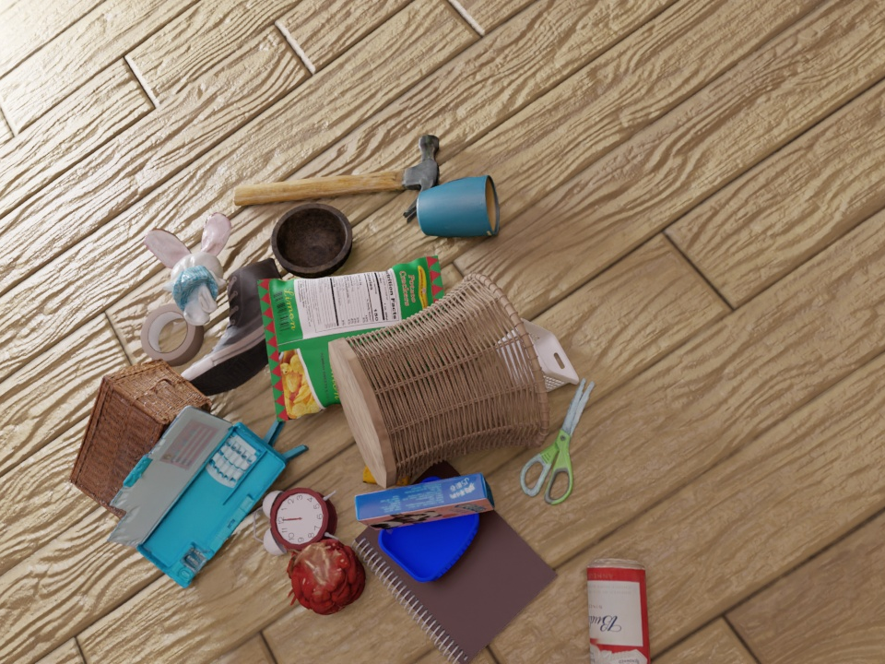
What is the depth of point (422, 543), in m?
1.035
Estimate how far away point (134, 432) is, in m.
1.119
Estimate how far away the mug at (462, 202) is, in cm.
121.5
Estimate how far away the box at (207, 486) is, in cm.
114.8
